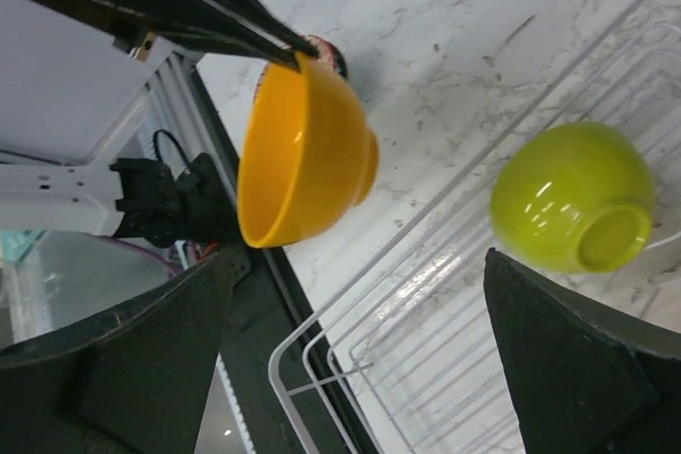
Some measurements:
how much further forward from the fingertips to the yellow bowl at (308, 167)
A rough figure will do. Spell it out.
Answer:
seven centimetres
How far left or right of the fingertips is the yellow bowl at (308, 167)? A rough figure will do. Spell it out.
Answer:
left: two centimetres
